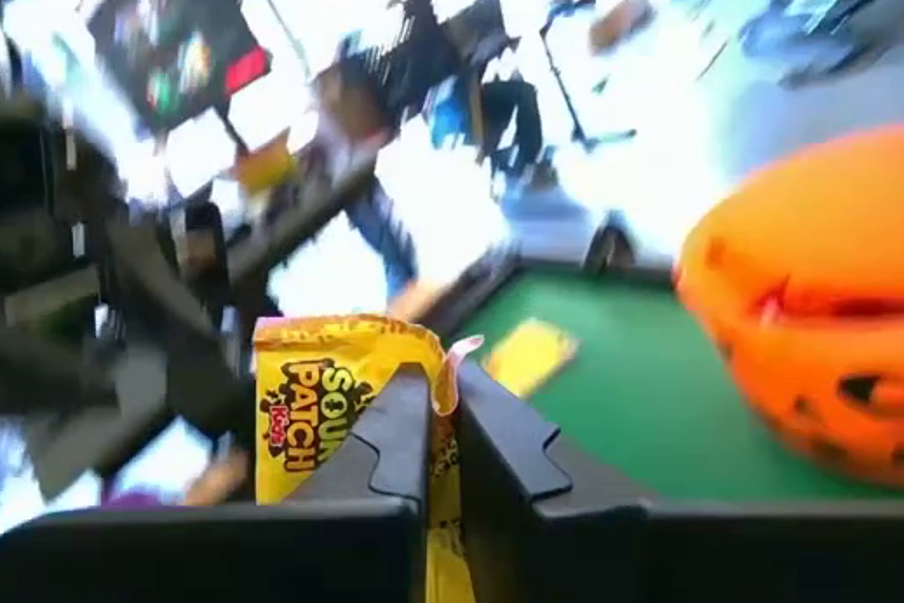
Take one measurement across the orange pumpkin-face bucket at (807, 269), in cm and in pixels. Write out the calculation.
Real span ≈ 18.5 cm
Edges: (807, 150), (807, 453)
Span in pixels = 453 - 150 = 303 px
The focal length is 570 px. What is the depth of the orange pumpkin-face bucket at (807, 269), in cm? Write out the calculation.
Depth = focal length × real span / span in pixels = 570 × 18.5 / 303 = 34.8 cm
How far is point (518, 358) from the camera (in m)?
0.565
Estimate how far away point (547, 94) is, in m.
3.317
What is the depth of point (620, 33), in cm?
366.6
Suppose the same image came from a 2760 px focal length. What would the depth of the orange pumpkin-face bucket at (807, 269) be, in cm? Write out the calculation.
Depth = focal length × real span / span in pixels = 2760 × 18.5 / 303 = 168.5 cm
